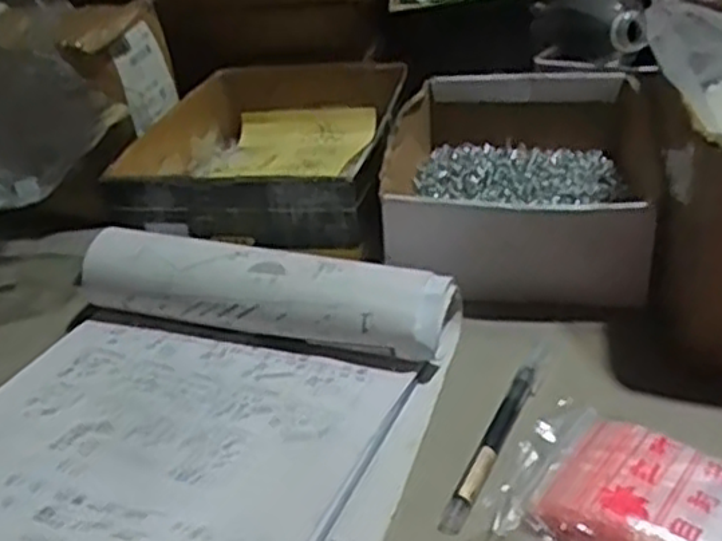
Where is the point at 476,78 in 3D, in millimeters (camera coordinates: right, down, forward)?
(94, -157, 696)

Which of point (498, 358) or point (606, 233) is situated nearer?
point (498, 358)

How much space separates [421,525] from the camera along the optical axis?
0.365 meters

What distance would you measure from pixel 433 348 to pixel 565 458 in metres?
0.095

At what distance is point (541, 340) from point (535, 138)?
0.908 feet

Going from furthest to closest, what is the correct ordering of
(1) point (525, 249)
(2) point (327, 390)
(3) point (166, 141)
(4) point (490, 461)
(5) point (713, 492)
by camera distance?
(3) point (166, 141) → (1) point (525, 249) → (2) point (327, 390) → (4) point (490, 461) → (5) point (713, 492)

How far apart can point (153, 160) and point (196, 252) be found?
0.162 meters

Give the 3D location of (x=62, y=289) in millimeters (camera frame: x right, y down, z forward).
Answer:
(-206, 13, 571)

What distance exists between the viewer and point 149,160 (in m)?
0.632

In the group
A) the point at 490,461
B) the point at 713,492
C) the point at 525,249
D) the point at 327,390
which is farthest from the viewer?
the point at 525,249

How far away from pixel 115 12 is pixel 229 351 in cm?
29.6

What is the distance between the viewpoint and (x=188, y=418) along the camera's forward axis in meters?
0.428

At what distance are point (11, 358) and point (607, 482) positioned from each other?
1.154 ft

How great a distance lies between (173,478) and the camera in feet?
1.282

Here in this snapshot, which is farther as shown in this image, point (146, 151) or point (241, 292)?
point (146, 151)

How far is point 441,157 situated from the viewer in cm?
69.0

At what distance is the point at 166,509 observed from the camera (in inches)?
14.80

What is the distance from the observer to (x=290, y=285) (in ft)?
1.536

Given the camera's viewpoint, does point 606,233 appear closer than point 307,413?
No

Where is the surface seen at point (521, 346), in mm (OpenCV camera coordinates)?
(89, 42, 472)

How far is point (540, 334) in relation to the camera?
19.18 inches

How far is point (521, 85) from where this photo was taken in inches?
27.19

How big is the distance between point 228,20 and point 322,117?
0.117 meters
